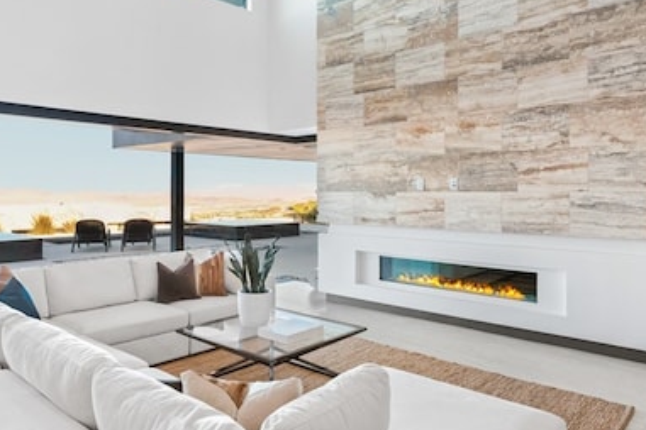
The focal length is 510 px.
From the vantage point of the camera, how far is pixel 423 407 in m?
2.08

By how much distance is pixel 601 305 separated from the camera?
13.8ft

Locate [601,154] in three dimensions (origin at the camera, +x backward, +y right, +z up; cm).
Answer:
(-409, 217, 47)

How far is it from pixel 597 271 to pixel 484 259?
93cm

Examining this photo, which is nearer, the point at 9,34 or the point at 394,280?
the point at 9,34

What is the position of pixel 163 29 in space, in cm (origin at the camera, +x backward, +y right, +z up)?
(-552, -178, 206)

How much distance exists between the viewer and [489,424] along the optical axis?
76.1 inches

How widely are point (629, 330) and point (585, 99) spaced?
1851 millimetres

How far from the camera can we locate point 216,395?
4.79 ft

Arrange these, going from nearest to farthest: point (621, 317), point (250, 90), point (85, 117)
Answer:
point (621, 317), point (85, 117), point (250, 90)

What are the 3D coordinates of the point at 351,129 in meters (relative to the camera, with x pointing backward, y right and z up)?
(-5.69, 0.31, 0.96)

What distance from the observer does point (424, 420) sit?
6.47 ft

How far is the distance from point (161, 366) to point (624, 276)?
11.9ft

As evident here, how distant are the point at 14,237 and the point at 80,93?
4.30 metres

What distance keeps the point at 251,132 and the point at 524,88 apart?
338 cm

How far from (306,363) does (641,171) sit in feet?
9.42

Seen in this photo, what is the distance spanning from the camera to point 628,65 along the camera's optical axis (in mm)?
3957

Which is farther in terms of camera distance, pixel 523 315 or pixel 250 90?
pixel 250 90

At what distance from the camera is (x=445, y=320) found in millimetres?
5125

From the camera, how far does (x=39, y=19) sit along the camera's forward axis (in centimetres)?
449

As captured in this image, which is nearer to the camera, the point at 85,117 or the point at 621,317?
the point at 621,317

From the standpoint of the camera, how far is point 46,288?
370 centimetres

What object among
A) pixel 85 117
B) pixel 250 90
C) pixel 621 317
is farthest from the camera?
pixel 250 90
